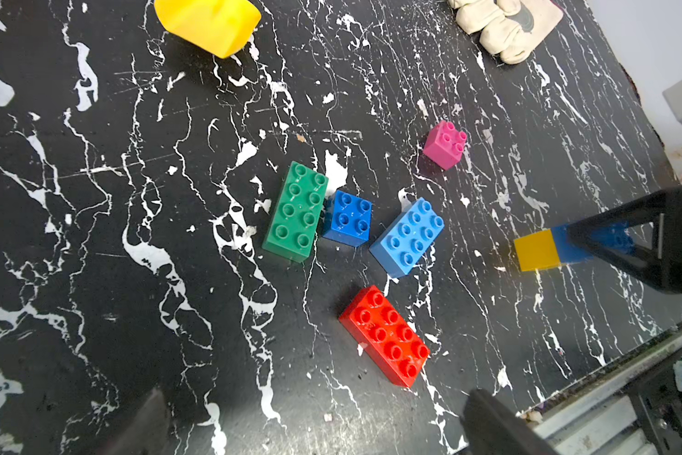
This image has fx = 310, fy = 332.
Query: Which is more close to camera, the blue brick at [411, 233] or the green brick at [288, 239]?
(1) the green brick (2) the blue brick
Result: 1
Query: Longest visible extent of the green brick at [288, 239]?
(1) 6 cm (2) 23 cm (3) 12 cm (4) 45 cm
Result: 1
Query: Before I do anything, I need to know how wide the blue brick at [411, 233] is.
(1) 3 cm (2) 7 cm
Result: 1
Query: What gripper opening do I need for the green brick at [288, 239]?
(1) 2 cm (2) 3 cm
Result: 2
